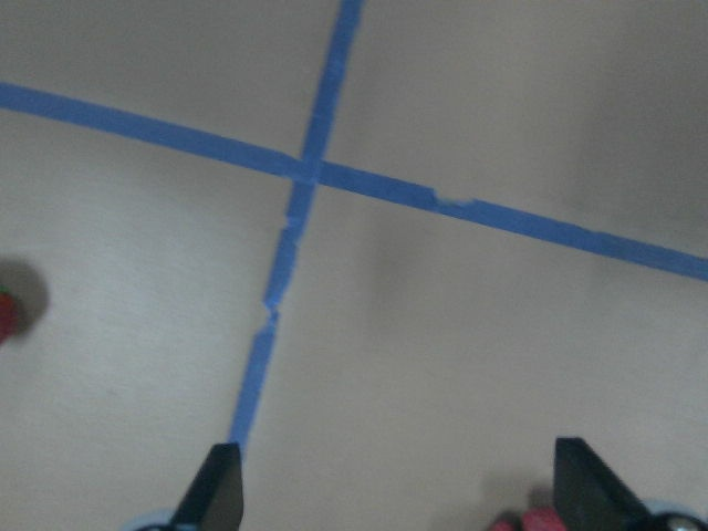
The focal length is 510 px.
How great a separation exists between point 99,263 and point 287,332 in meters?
0.084

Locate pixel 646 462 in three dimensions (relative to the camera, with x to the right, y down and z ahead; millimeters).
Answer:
(142, 96, 250)

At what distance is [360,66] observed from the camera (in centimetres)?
20.5

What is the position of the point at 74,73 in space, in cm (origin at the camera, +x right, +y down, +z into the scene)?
(-11.0, -7.6, 20.0)

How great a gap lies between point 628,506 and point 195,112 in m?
0.193

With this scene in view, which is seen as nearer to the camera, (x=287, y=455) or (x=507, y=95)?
(x=507, y=95)

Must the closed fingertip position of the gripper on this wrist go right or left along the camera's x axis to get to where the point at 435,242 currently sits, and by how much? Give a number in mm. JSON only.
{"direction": "right", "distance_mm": 22}

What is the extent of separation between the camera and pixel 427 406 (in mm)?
238

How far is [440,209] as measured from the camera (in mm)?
219

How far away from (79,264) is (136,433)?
8.0 cm

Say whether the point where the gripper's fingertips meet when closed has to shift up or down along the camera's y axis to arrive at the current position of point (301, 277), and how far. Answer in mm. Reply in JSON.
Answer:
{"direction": "up", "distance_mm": 53}

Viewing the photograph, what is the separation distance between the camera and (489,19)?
0.204 m

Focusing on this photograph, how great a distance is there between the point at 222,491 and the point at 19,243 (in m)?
0.152

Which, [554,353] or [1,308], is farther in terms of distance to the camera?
[554,353]

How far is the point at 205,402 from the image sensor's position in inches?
9.10

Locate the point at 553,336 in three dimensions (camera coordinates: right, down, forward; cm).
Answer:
(9.0, 3.2, 23.4)

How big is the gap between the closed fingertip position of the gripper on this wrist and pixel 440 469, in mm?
98

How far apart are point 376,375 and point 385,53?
13.7cm

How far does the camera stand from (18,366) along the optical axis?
22.3cm

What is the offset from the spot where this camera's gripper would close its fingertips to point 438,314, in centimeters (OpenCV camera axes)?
(2.5, -3.7, 6.8)

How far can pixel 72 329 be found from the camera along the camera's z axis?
0.221 metres

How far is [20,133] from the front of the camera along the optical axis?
8.03 inches

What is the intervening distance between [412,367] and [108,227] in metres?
0.144

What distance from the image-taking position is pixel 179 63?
20.2cm
